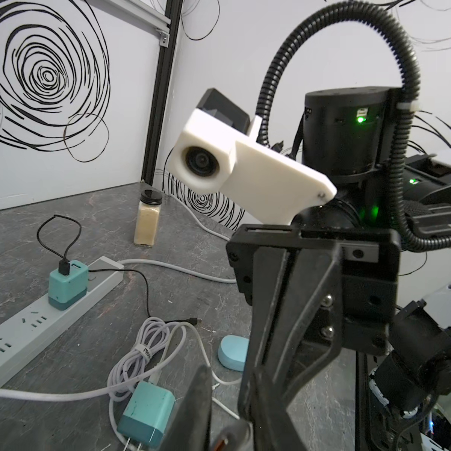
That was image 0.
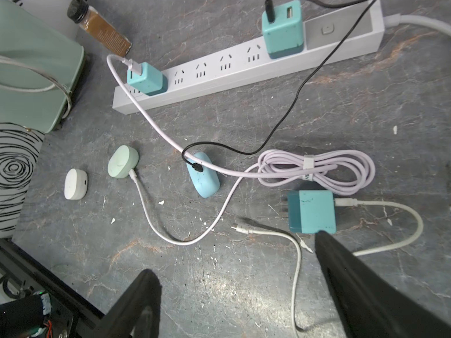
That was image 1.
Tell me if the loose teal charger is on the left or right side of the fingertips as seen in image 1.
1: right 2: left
1
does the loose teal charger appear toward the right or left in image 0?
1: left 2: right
1
